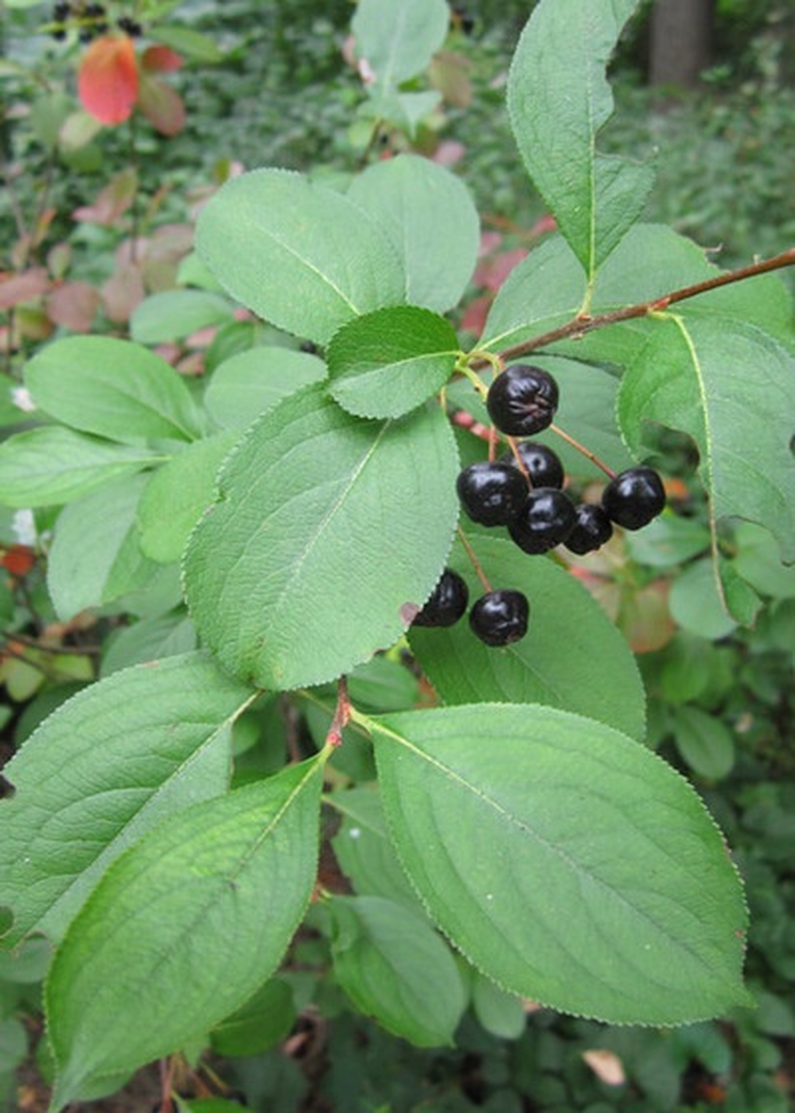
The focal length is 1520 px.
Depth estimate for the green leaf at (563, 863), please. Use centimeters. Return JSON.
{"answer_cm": 17.9}

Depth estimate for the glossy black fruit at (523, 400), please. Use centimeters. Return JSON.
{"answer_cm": 19.3}

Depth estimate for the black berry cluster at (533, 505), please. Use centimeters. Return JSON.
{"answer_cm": 19.9}

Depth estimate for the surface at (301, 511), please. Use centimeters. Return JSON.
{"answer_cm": 19.7}

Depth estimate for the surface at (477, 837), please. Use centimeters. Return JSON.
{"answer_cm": 18.3}

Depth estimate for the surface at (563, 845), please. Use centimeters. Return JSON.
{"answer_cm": 18.0}

